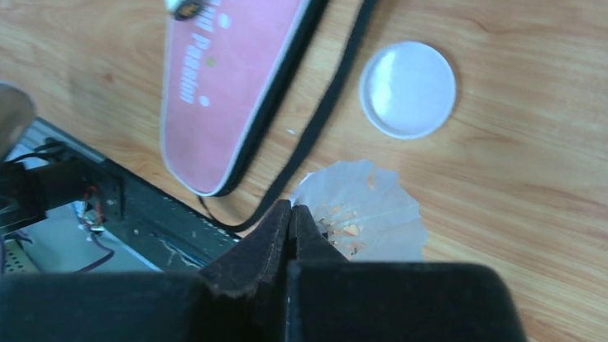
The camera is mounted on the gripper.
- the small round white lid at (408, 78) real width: 6.6 cm
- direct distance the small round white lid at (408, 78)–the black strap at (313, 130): 8.8 cm
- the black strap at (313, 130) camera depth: 29.6 cm
